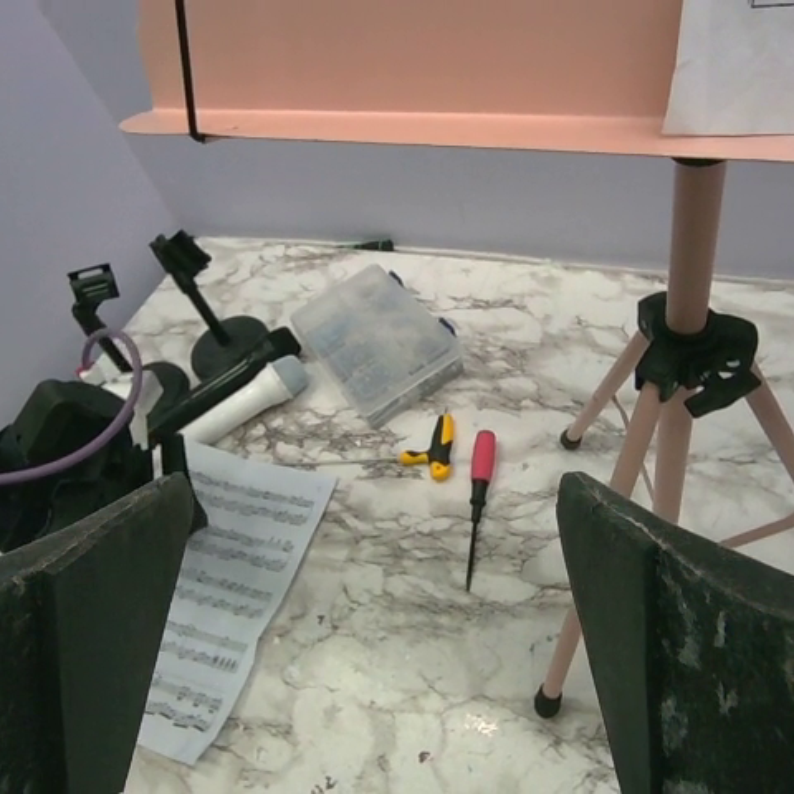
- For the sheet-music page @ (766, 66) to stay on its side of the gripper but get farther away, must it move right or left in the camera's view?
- Right
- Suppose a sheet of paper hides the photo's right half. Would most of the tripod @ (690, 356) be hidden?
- Yes
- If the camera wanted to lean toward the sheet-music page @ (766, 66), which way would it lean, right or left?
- Right
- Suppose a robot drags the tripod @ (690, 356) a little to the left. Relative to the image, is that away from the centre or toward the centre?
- Toward the centre
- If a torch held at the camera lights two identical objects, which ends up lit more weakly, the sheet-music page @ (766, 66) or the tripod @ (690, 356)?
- The tripod
